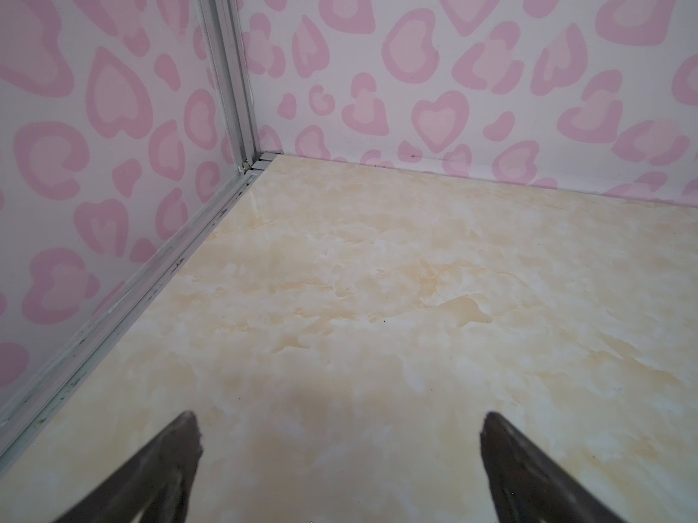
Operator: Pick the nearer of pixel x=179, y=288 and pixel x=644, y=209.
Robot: pixel x=179, y=288
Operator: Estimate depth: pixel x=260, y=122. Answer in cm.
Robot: approximately 46.5 cm
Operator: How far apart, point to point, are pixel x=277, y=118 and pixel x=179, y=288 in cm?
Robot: approximately 30.6 cm
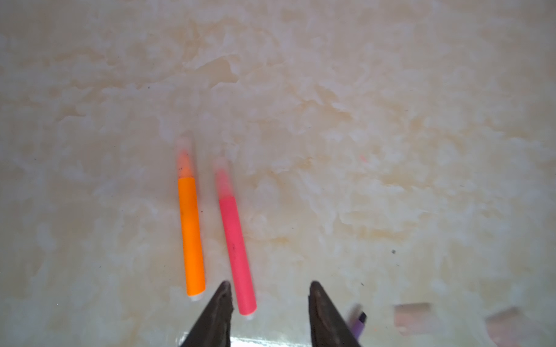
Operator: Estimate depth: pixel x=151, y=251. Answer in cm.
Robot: approximately 18.0 cm
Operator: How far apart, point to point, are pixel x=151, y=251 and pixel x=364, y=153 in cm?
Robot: approximately 22.1 cm
